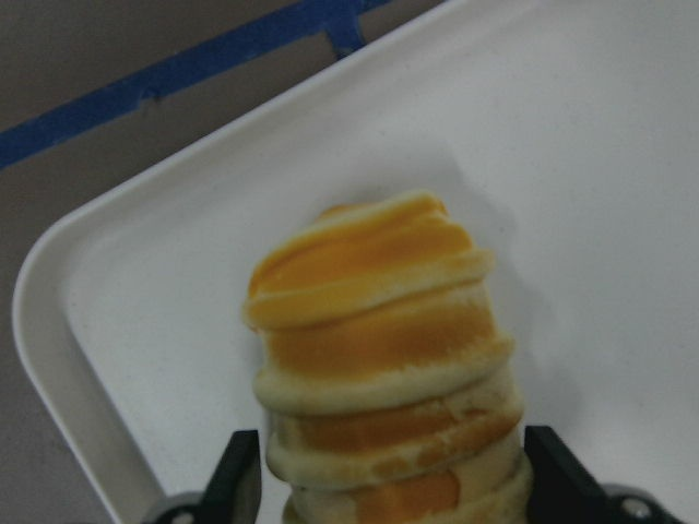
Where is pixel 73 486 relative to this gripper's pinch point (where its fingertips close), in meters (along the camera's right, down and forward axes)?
(-0.100, 0.014, 0.001)

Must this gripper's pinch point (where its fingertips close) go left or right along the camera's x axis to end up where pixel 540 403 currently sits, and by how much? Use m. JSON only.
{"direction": "right", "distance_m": 0.045}

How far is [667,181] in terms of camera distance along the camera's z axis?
146 mm

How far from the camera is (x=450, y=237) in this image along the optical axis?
0.119 m

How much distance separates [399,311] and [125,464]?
103mm

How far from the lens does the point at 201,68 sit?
0.489 feet

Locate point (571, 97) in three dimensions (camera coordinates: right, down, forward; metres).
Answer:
(0.063, -0.047, 0.145)

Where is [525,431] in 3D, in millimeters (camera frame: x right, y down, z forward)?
(51, 49, 148)

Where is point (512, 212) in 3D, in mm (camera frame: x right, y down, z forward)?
(47, -14, 148)

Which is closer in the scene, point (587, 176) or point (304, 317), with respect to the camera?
point (304, 317)

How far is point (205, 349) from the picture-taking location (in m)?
0.154

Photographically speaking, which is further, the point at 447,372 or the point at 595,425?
the point at 595,425

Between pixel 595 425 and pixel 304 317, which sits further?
pixel 595 425

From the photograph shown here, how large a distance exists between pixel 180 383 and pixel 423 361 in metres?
0.082

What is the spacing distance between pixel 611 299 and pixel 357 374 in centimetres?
8.5

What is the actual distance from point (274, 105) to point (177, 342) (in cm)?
7.6

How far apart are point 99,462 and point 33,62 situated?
0.394 ft

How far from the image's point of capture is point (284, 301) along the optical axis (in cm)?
11.6

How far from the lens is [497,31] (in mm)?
143

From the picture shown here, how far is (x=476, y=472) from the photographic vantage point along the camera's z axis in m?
0.112

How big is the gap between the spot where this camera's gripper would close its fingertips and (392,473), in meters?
0.055

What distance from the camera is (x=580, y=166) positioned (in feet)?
0.480

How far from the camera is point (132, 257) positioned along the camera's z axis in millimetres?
152

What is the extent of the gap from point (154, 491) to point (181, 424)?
0.023 metres
